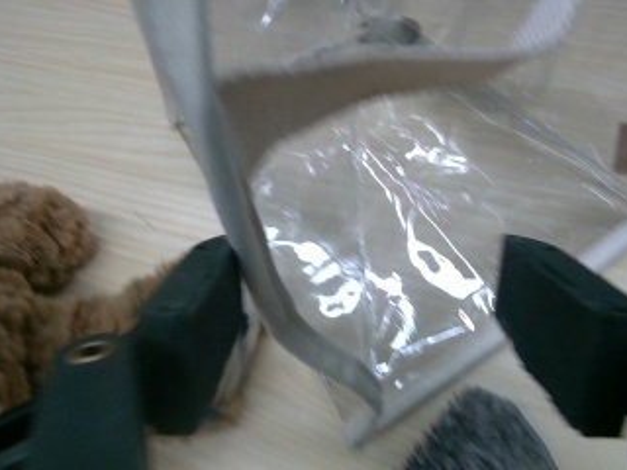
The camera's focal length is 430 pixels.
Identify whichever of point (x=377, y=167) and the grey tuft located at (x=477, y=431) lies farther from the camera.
Point (x=377, y=167).
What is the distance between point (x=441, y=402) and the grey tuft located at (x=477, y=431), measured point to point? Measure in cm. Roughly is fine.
4 cm.
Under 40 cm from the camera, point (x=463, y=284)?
Yep.
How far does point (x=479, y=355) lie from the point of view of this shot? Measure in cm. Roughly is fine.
20 cm.
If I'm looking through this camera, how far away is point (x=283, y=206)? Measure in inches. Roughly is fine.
10 in.
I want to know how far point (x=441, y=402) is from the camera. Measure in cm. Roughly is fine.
19 cm.
